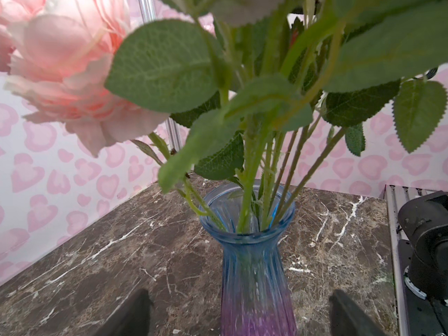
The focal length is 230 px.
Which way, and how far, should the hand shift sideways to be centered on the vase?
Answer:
Right 0.024 meters.
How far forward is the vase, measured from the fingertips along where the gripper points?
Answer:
About 0.101 meters.
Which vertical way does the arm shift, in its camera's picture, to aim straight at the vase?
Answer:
Down.
